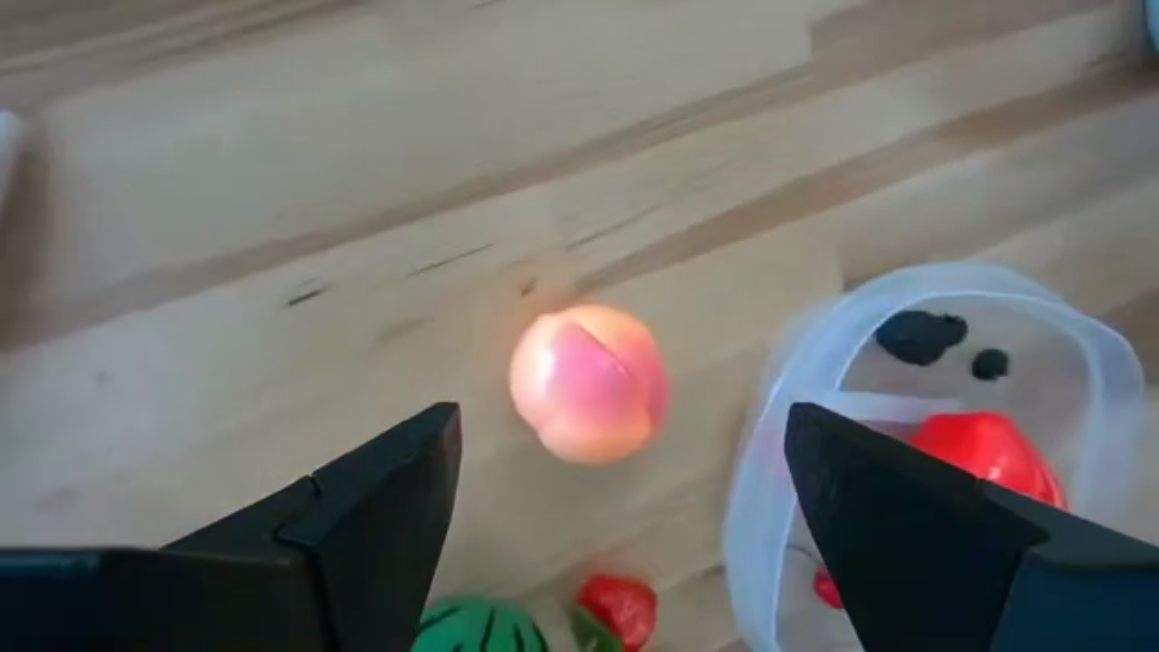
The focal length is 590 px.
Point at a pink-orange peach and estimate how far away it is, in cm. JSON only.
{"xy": [589, 379], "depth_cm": 17.8}
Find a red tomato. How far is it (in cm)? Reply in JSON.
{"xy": [618, 598], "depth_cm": 22.2}
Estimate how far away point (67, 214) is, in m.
0.165
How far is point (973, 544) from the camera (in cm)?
6.4
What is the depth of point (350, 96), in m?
0.180
